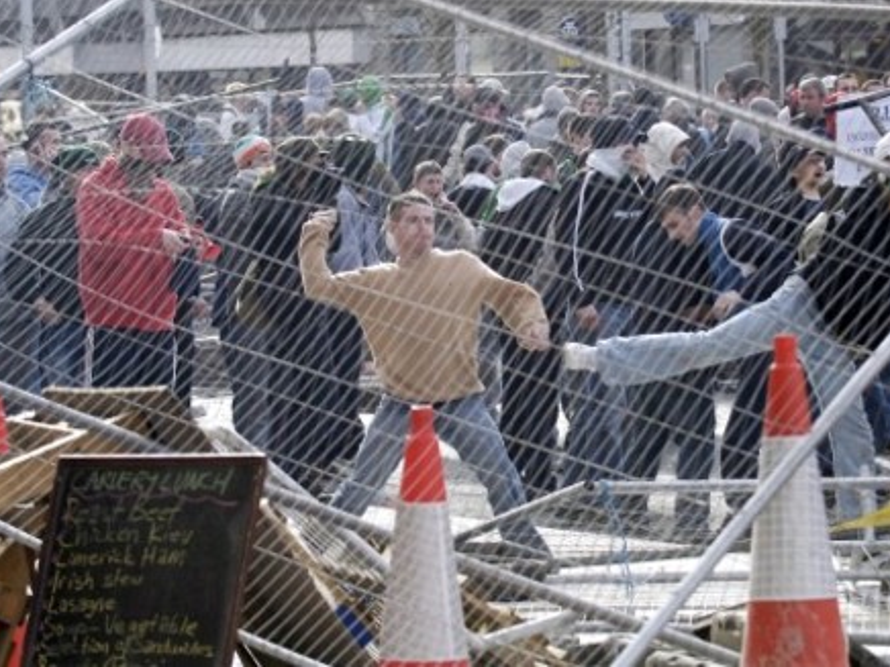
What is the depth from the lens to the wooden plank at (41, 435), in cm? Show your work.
Opposite edges: (8, 427), (75, 433)
Actual size across the line of sight ≈ 21.2 cm
Size in pixels = √((75 − 8)² + (433 − 427)²) = 67 px
Focal length ≈ 4790 px
Distance from the camera = focal length × actual size ÷ size in pixels = 4790 × 21.2 ÷ 67 = 1515.6 cm
